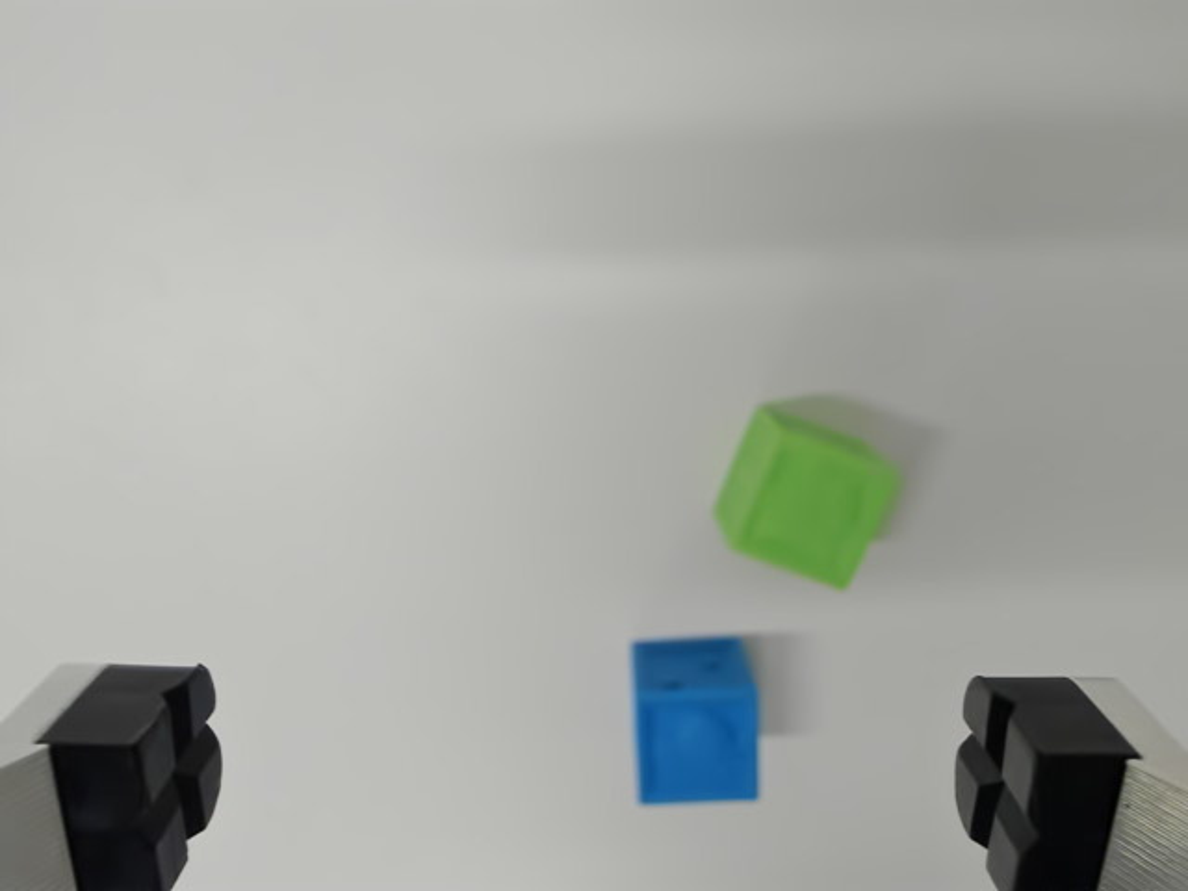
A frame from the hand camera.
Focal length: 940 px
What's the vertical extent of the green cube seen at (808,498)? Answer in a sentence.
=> I'd say 5.0 cm.
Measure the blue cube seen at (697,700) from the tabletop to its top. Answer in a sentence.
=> It stands 4.9 cm high.
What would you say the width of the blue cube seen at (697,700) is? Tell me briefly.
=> 5.3 cm or so.
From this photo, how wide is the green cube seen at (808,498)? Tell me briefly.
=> Around 7.0 cm across.
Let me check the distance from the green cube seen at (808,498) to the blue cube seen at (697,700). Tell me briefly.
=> 10.2 cm
